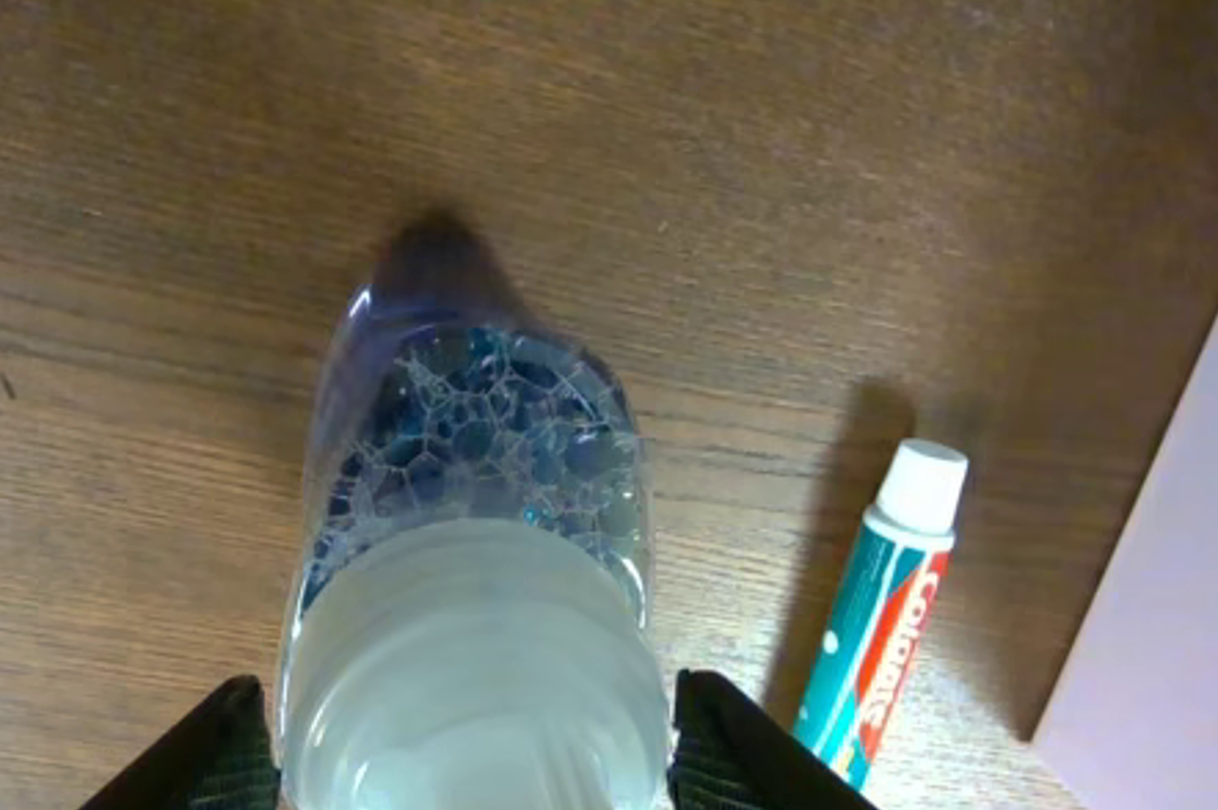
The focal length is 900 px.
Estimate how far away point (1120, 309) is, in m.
0.228
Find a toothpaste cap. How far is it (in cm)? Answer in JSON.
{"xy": [924, 483], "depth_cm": 21.7}
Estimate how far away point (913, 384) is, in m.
0.227
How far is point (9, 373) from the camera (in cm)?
19.6
